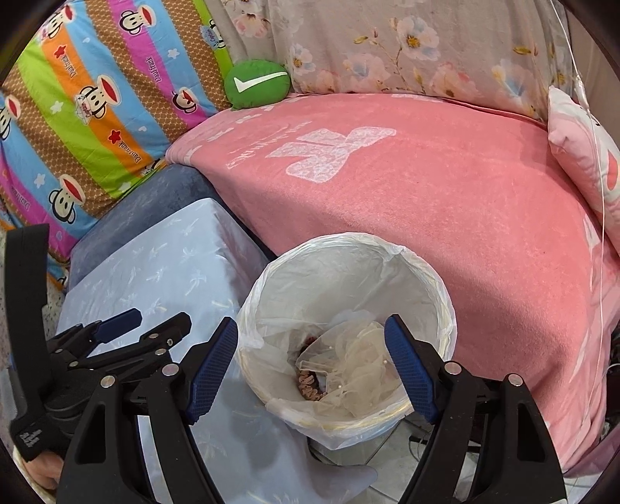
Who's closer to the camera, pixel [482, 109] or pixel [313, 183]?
pixel [313, 183]
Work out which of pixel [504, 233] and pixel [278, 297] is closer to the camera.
pixel [504, 233]
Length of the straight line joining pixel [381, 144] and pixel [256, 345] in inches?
17.5
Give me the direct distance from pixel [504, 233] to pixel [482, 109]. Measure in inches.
23.8
